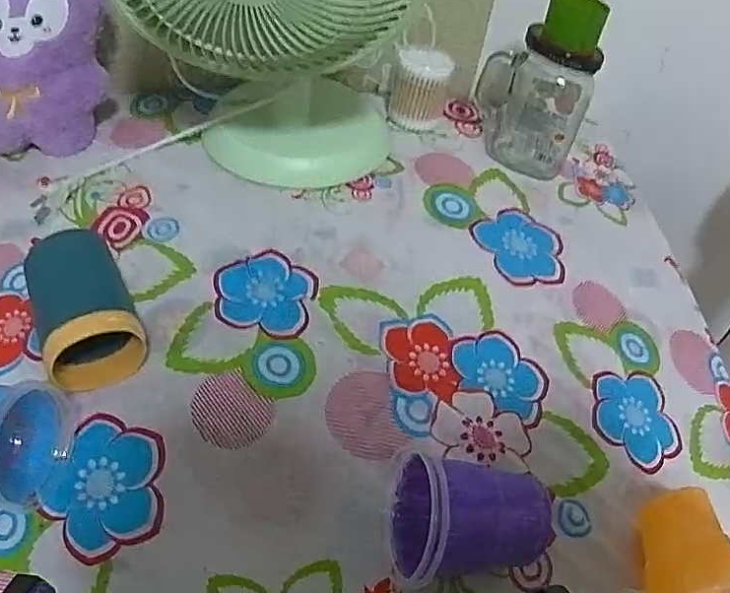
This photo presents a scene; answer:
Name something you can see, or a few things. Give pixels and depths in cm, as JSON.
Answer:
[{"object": "purple plush toy", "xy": [38, 42], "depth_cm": 44.3}, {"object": "cotton swab tub", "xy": [423, 87], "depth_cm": 56.5}, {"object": "purple cup", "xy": [467, 525], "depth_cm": 27.9}, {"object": "flowered tablecloth", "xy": [280, 279], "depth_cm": 44.8}, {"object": "orange cup", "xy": [689, 550], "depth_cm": 29.7}]

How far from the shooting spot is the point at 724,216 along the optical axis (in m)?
0.856

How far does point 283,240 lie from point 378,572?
26.5 centimetres

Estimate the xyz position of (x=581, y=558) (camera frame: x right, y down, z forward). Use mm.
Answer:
(142, 157, 340)

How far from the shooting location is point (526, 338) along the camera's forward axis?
0.447 m

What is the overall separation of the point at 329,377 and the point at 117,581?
0.616ft

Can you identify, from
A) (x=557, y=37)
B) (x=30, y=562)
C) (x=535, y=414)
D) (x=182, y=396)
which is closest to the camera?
(x=30, y=562)

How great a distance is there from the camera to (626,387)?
43.3 centimetres

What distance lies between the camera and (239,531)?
0.322 metres

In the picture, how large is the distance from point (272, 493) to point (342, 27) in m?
0.298

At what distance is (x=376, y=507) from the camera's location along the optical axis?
34.4cm

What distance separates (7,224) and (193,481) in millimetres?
295

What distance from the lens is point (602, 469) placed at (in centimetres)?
38.4

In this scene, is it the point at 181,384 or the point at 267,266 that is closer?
the point at 181,384

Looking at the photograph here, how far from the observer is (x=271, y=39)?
14.70 inches

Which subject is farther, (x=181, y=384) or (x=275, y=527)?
(x=181, y=384)

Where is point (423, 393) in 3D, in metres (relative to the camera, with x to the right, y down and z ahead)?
(0.039, 0.064, 0.399)

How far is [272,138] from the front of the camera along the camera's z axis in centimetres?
52.8
